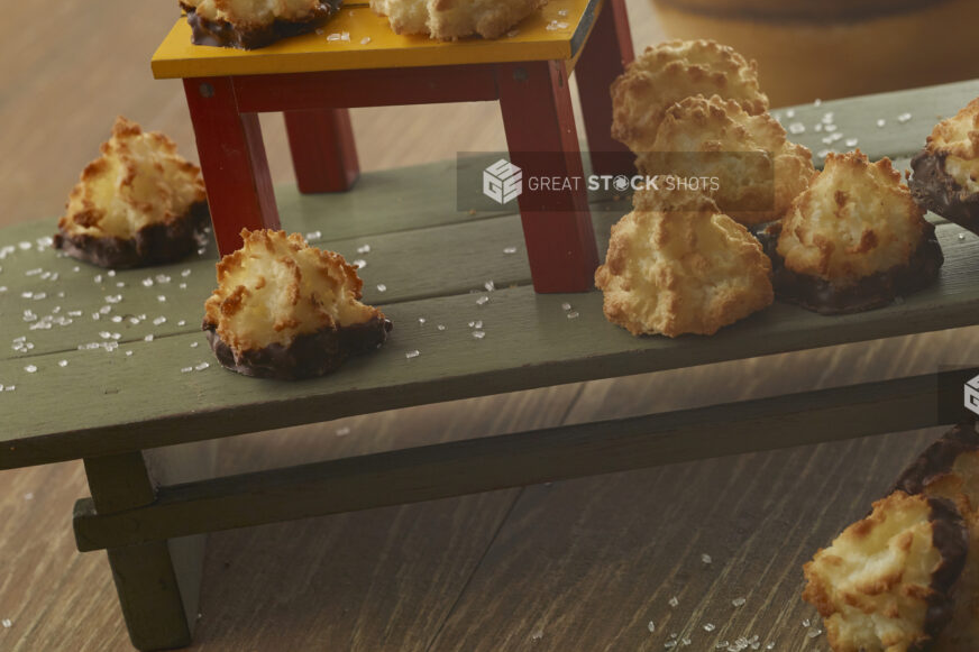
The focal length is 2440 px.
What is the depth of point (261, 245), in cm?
59.0
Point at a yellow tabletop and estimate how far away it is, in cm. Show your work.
Pixel: (401, 51)
Endpoints: (152, 69), (593, 9)
Size in pixels = √((593 - 152)² + (69 - 9)²) = 445 px
Actual size ≈ 10.7 cm
Depth = focal length · actual size / size in pixels = 2440 · 10.7 / 445 = 58.7 cm
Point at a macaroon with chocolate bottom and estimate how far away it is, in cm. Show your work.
Pixel: (851, 239)
Endpoints: (774, 267), (923, 213)
Size in pixels = √((923 - 774)² + (267 - 213)²) = 158 px
Actual size ≈ 3.8 cm
Depth = focal length · actual size / size in pixels = 2440 · 3.8 / 158 = 58.7 cm
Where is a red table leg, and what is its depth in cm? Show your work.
Pixel: (554, 162)
Endpoints: (529, 62), (569, 290)
Size in pixels = √((569 - 529)² + (290 - 62)²) = 231 px
Actual size ≈ 5.7 cm
Depth = focal length · actual size / size in pixels = 2440 · 5.7 / 231 = 60.2 cm
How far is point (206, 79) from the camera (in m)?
0.592
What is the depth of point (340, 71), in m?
0.589
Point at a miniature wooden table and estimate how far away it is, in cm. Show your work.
Pixel: (419, 81)
Endpoints: (193, 115), (607, 99)
Size in pixels = √((607 - 193)² + (115 - 99)²) = 414 px
Actual size ≈ 10.1 cm
Depth = focal length · actual size / size in pixels = 2440 · 10.1 / 414 = 59.5 cm
